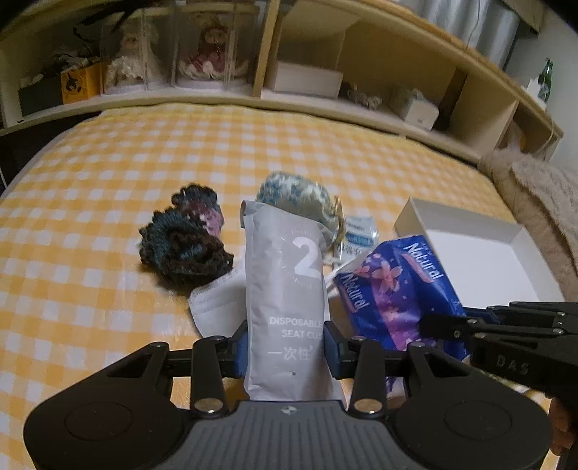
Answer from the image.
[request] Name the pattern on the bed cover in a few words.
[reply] Yellow and white checks
[request] So how far is the point at (x=219, y=288) from the spot at (x=285, y=288) in centimeters? A rough figure will do. Digits only.
[reply] 10
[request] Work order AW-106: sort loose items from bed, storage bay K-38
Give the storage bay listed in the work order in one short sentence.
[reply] The storage bay is K-38.
[request] Which is further off, the spot at (x=285, y=288) or the flowered drawstring pouch at (x=292, y=197)?
[reply] flowered drawstring pouch
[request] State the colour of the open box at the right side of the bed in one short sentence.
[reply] The open box is white.
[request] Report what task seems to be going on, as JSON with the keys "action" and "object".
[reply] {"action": "picking up", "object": "white packet"}
